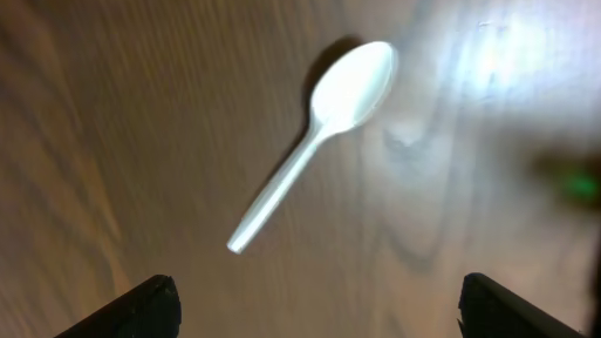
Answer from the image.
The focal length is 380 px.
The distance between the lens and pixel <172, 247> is 26 centimeters.
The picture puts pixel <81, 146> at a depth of 23 centimeters.
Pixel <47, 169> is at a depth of 23 centimeters.
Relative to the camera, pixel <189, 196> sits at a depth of 25 centimeters.
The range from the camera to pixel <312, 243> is 27 centimeters.
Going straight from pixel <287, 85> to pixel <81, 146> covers 13 centimeters.
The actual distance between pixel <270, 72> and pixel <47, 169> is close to 14 centimeters.
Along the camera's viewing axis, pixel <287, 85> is 23 centimeters out.
